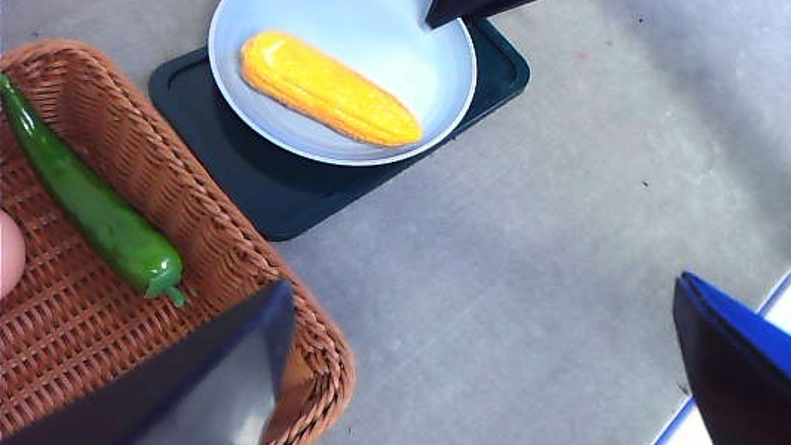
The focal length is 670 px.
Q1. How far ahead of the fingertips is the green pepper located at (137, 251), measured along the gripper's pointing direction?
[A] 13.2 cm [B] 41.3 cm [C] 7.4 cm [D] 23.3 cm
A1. D

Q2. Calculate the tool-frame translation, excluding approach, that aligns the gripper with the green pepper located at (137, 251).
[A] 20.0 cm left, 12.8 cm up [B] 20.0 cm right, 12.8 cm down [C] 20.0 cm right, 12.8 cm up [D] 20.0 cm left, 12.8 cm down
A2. D

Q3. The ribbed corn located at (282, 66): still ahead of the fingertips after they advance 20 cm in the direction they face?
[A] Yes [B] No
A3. A

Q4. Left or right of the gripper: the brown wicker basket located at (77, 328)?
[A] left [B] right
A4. A

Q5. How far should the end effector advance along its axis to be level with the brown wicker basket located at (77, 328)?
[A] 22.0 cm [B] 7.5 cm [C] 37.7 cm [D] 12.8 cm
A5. A

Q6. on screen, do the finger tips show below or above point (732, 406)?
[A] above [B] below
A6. A

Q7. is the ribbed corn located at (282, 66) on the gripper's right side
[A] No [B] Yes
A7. A

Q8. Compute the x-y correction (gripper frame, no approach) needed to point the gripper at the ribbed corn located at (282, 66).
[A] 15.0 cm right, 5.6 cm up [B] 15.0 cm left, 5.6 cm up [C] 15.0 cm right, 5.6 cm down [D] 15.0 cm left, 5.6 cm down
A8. D

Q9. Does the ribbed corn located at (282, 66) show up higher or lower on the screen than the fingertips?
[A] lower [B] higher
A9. B

